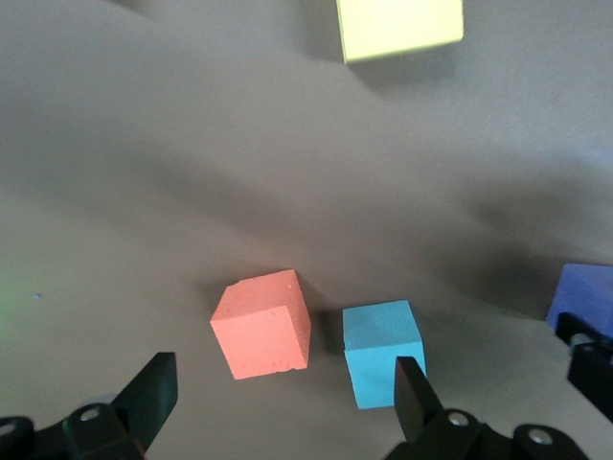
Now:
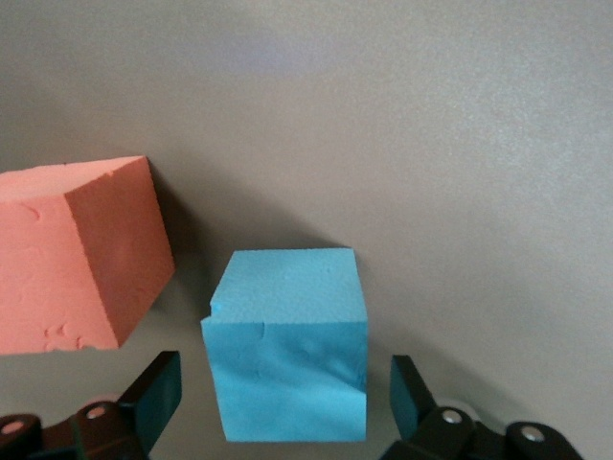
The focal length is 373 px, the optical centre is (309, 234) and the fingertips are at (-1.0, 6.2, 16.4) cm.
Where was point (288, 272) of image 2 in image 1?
[376, 319]
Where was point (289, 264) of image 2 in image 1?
[375, 314]
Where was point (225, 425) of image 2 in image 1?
[358, 401]
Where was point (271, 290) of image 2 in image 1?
[371, 330]
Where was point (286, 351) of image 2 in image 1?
[384, 361]
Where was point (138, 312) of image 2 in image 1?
[307, 349]
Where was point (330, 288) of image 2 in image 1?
[400, 326]
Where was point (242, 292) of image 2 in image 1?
[357, 333]
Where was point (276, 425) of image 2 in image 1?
[380, 399]
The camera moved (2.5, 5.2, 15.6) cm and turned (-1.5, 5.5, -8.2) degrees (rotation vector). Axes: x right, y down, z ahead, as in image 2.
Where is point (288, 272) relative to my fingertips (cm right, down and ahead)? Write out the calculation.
Same point in image 1: (376, 319)
Lens distortion: small
Without the rotation = (376, 319) rotated by (1.5, -5.5, 8.2) degrees = (328, 314)
Parallax in y = 314 - 272 = 42 px
Pixels from centre = 314 - 234 = 80 px
Depth = (focal length · move down - pixels from centre · move ahead) / parallax = (373 · 5.2 - 80 · 15.6) / 42 = (1939.6 - 1248) / 42 = 691.6 / 42 = 16.5 cm
Right of the camera = (x - centre x) · depth / focal length = (288 - 309) · 16.5 / 373 = -0.9 cm
Down from the camera = (y - centre y) · depth / focal length = (272 - 234) · 16.5 / 373 = 1.7 cm
From the fingertips = (right, down, depth) - fingertips = (-0.9, 1.7, 16.5) - (-1.0, 6.2, 16.4) = (0.1, -4.5, 0.1) cm
Between the fingers? no
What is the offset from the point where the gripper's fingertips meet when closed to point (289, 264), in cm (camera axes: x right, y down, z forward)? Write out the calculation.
Same point in image 1: (375, 314)
Lens distortion: small
Without the rotation = (375, 314) rotated by (1.5, -5.5, 8.2) degrees = (327, 309)
Parallax in y = 309 - 264 = 45 px
Pixels from centre = 309 - 234 = 75 px
Depth = (focal length · move down - pixels from centre · move ahead) / parallax = (373 · 5.2 - 75 · 15.6) / 45 = (1939.6 - 1170) / 45 = 769.6 / 45 = 17.1 cm
Right of the camera = (x - centre x) · depth / focal length = (289 - 309) · 17.1 / 373 = -0.9 cm
Down from the camera = (y - centre y) · depth / focal length = (264 - 234) · 17.1 / 373 = 1.4 cm
From the fingertips = (right, down, depth) - fingertips = (-0.9, 1.4, 17.1) - (-1.0, 6.2, 16.4) = (0.1, -4.8, 0.7) cm
Between the fingers? no
